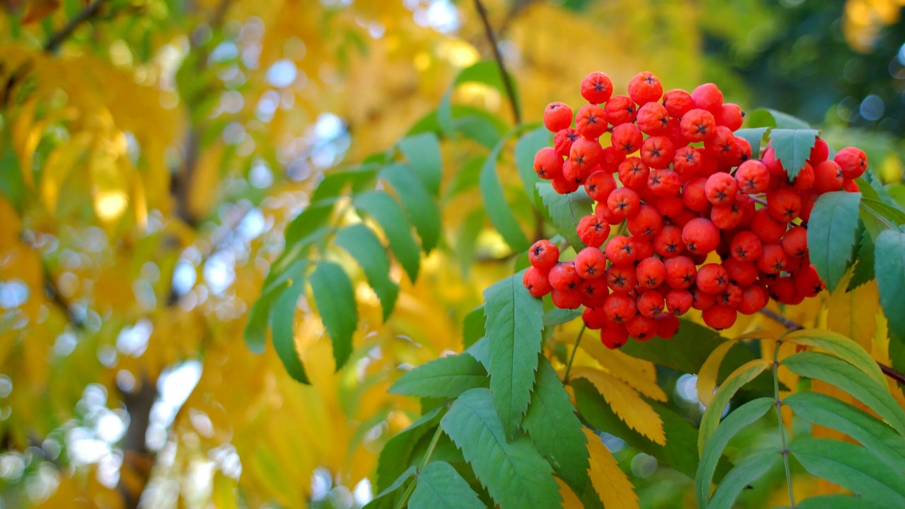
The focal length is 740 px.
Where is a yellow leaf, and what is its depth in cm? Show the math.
Position in the image: (625, 403)
Opposite edges: (578, 366), (665, 438)
Apparent size = √((665 - 578)² + (438 - 366)²) = 113 px
Actual size ≈ 3.5 cm
Depth = focal length · actual size / apparent size = 740 · 3.5 / 113 = 22.9 cm
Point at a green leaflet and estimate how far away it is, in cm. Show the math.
Position in the image: (511, 347)
Opposite edges: (511, 437), (513, 274)
Apparent size = √((513 - 511)² + (437 - 274)²) = 163 px
Actual size ≈ 4.6 cm
Depth = focal length · actual size / apparent size = 740 · 4.6 / 163 = 20.9 cm
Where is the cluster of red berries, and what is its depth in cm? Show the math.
Position in the image: (678, 211)
Opposite edges: (539, 176), (857, 189)
Apparent size = √((857 - 539)² + (189 - 176)²) = 318 px
Actual size ≈ 9.2 cm
Depth = focal length · actual size / apparent size = 740 · 9.2 / 318 = 21.4 cm
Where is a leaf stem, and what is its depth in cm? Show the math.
Position in the image: (574, 352)
Opposite edges: (563, 383), (585, 323)
Apparent size = √((585 - 563)² + (383 - 323)²) = 64 px
Actual size ≈ 2.1 cm
Depth = focal length · actual size / apparent size = 740 · 2.1 / 64 = 24.3 cm
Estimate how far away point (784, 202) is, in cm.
20.3
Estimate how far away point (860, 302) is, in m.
0.239
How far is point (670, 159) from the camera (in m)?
0.213
